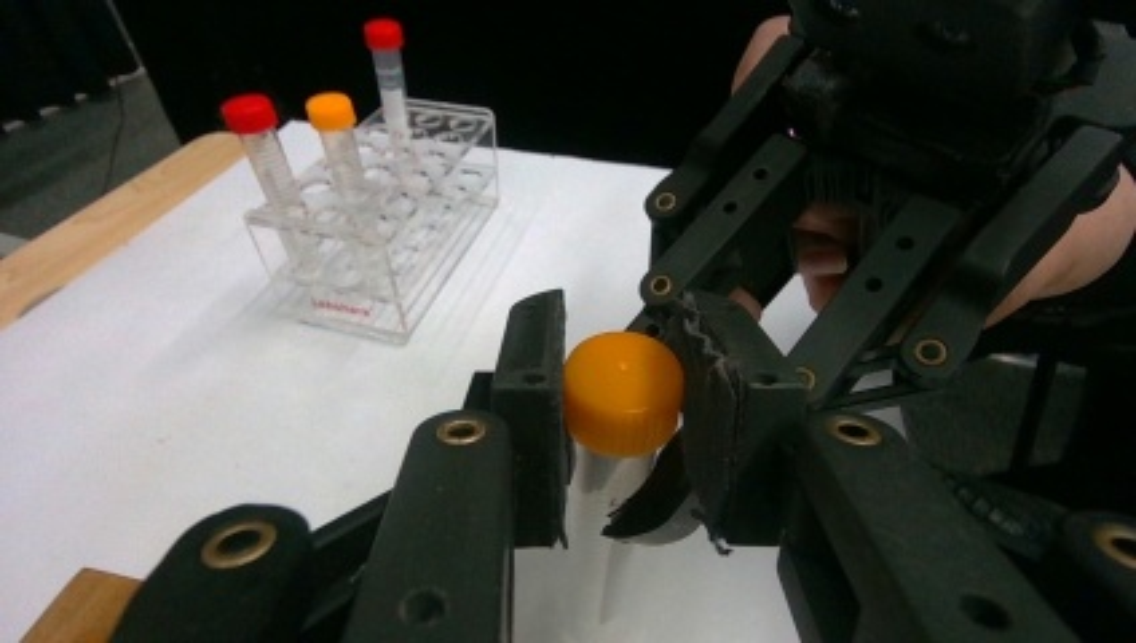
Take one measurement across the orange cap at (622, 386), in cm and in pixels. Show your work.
True size: about 2.0 cm
Endpoints: (622, 333), (622, 456)
Size in pixels = 456 - 333 = 123 px
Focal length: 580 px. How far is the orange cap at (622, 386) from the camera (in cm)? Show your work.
Distance from the camera = focal length * true size / size in pixels = 580 * 2.0 / 123 = 9.4 cm
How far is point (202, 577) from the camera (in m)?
0.05
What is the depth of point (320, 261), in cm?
32.3
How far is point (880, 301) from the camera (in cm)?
10.7
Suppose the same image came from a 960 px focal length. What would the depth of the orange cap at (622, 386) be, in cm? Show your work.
Distance from the camera = focal length * true size / size in pixels = 960 * 2.0 / 123 = 15.6 cm
